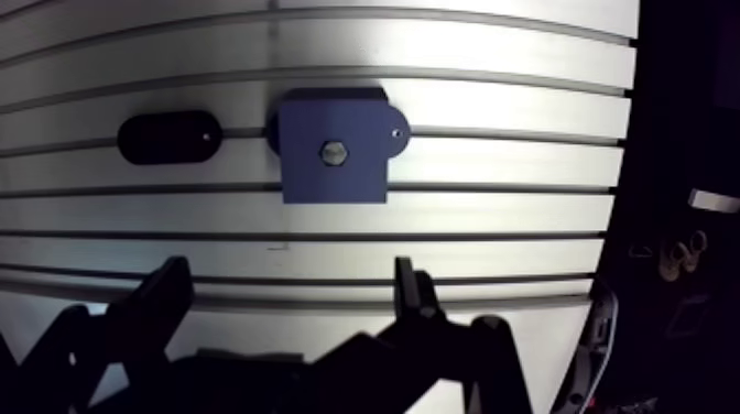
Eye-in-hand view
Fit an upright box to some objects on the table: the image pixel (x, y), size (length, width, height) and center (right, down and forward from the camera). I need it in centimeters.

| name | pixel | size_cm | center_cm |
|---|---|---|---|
| black oval plate | [185, 137] | [10.0, 4.3, 1.8] | [-17.5, -6.2, 33.8] |

